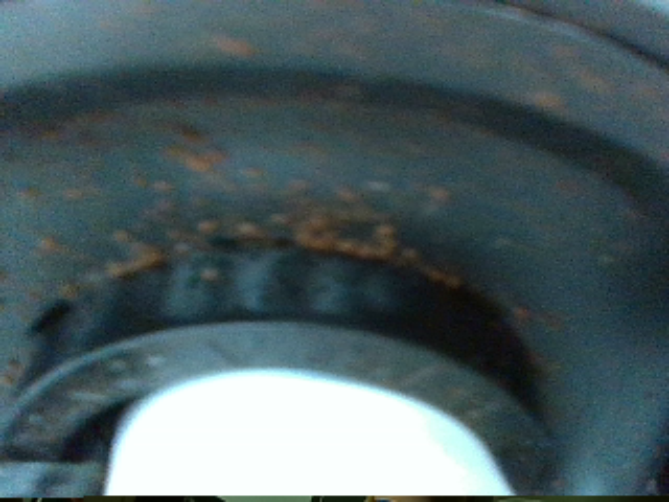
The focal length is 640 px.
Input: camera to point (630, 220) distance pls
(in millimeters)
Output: 55
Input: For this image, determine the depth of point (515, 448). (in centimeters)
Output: 6.3
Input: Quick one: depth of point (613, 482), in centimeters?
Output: 8.5
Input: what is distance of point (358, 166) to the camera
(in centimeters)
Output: 5.1
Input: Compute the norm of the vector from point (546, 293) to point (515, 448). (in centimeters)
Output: 1.6
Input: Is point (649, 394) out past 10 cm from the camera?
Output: Nope.
